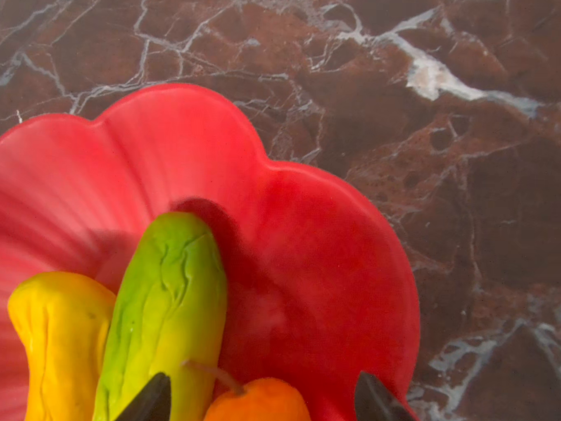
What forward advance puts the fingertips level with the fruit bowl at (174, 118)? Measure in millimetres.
~73 millimetres
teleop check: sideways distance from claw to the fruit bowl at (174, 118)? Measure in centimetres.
3.7 centimetres left
